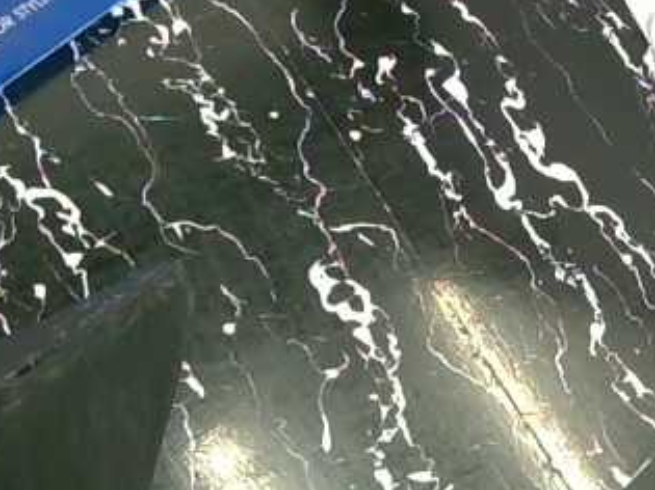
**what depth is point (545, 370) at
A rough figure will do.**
Its depth is about 18in.

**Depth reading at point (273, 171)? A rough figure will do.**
I'd say 18in.

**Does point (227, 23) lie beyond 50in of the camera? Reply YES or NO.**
NO.

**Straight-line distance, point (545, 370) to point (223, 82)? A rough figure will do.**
roughly 10in

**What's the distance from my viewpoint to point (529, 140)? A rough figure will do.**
That's 20in.

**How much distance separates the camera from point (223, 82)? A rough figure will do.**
I'd say 18in.

